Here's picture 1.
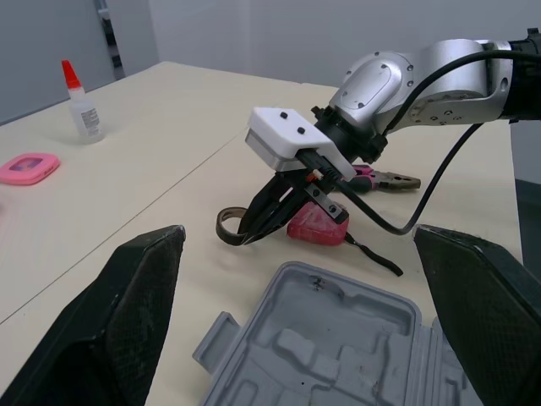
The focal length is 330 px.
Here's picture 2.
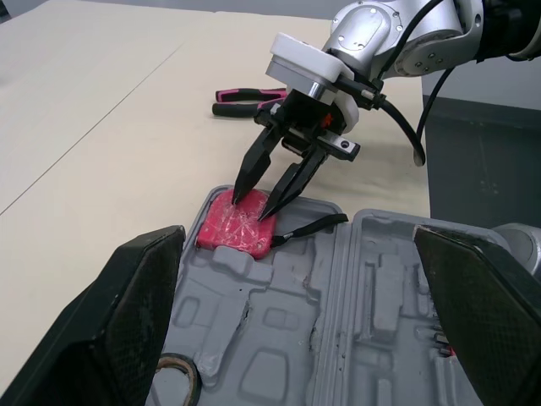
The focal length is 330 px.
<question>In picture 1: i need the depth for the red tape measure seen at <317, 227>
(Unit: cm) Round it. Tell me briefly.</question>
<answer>34 cm.</answer>
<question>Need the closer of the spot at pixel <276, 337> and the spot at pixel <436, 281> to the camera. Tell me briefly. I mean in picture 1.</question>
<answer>Going with the spot at pixel <436, 281>.</answer>
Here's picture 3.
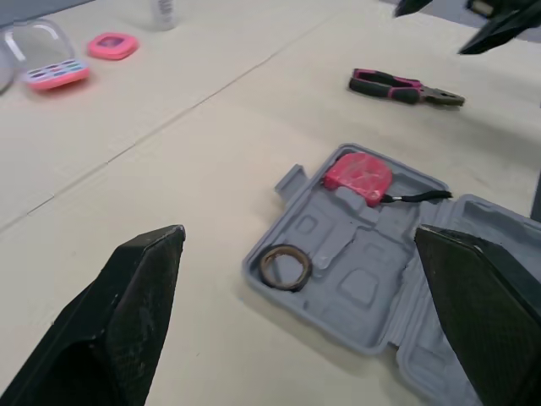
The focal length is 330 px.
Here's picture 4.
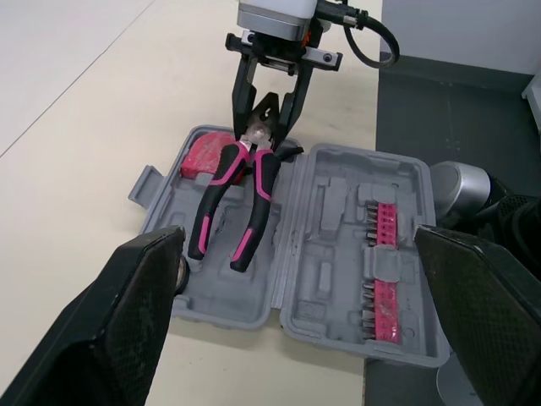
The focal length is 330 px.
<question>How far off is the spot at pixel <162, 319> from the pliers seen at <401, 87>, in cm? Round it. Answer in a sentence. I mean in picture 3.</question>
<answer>That's roughly 46 cm.</answer>
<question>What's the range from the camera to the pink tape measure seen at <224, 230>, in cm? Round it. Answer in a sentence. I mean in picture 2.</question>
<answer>I'd estimate 27 cm.</answer>
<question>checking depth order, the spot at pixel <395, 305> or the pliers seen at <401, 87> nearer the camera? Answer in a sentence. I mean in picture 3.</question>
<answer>The nearer one is the spot at pixel <395, 305>.</answer>
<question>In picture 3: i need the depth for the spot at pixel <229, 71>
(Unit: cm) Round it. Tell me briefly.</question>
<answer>Close to 49 cm.</answer>
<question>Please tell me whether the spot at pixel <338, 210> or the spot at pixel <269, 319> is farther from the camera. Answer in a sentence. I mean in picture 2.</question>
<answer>The farther one is the spot at pixel <338, 210>.</answer>
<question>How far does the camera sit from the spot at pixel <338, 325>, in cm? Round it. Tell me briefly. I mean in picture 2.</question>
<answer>Close to 22 cm.</answer>
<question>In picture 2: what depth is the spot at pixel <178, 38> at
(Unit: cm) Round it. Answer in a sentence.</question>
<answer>The spot at pixel <178, 38> sits about 58 cm away.</answer>
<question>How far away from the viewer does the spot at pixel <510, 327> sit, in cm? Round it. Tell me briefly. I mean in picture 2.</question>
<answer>Close to 6 cm.</answer>
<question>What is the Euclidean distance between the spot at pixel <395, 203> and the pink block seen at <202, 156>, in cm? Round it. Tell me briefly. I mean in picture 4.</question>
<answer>Around 19 cm, point to point.</answer>
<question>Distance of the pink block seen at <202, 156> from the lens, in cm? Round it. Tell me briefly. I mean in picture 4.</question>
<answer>Looks like 33 cm.</answer>
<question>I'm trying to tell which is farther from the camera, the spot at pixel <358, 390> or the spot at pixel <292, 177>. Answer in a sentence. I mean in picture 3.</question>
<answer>The spot at pixel <292, 177> is deeper.</answer>
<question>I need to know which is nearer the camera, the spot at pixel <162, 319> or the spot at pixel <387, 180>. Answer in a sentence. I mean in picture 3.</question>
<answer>The spot at pixel <162, 319> is nearer the lens.</answer>
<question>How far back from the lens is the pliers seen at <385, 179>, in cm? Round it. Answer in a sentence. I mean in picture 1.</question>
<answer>The pliers seen at <385, 179> sit about 41 cm away.</answer>
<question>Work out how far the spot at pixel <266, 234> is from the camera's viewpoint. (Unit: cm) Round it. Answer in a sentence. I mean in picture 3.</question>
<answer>It's roughly 28 cm from the lens.</answer>
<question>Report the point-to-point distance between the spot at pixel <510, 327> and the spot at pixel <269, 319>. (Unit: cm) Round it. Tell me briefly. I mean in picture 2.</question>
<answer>Looks like 19 cm.</answer>
